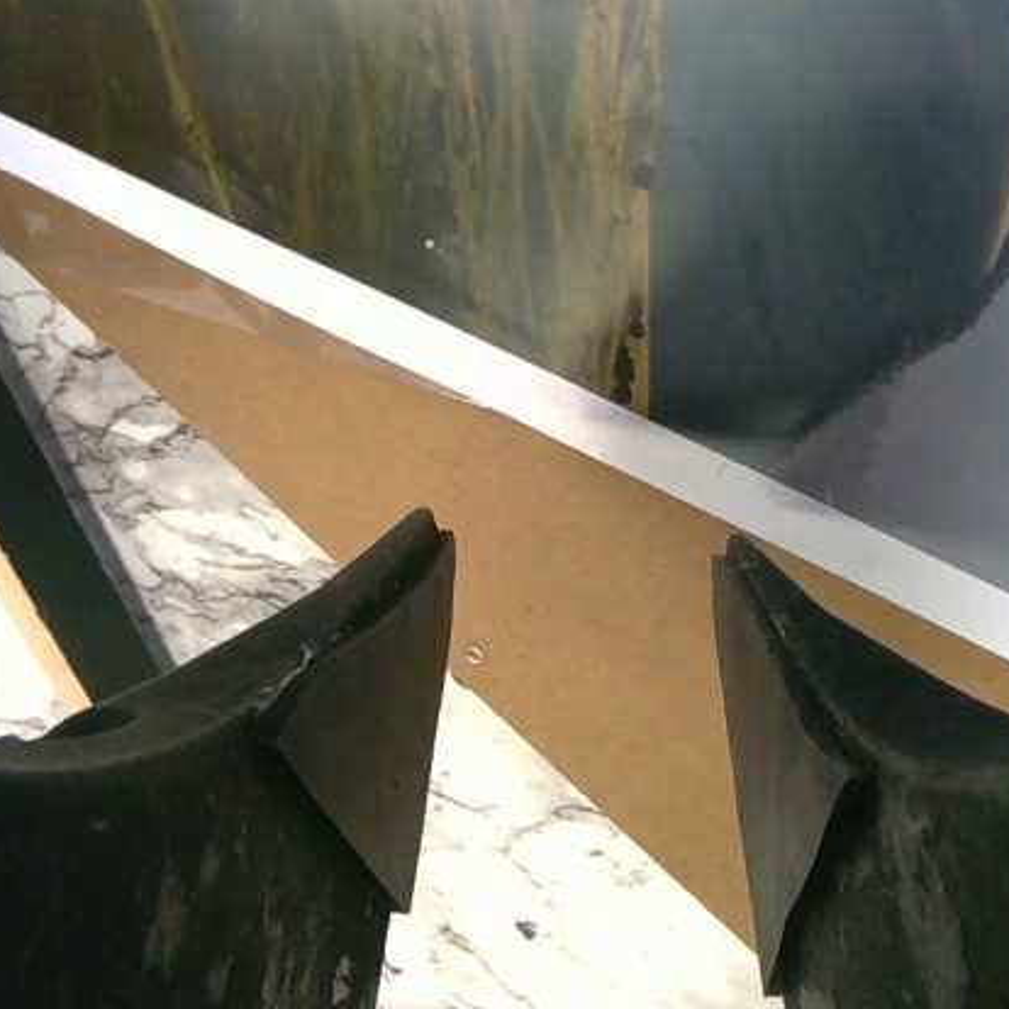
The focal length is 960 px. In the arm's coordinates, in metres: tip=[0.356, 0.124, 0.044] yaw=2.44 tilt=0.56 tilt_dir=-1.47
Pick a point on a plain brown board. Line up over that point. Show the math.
Plain brown board: at (634, 571)
Where the gripper would land: (644, 476)
Offset right in the picture ≈ -0.003 m
Offset up in the picture ≈ -0.022 m
Picture right, in the arm's axes = (cos(yaw), sin(yaw)) = (cos(2.44), sin(2.44)) = (-0.764, 0.645)
Picture up, in the arm's axes = (-sin(yaw), cos(yaw)) = (-0.645, -0.764)
Move = offset right · picture right + offset up · picture up = -0.003 · (-0.764, 0.645) + (-0.022) · (-0.645, -0.764) = (0.016, 0.015) m
New position = tip + move = (0.356, 0.124) + (0.016, 0.015) = (0.372, 0.139) m
Distance to move = √(0.016² + 0.015²) = 0.022 m
Lined up already (within 0.02 m)? 0.022 ≥ 0.02, so no
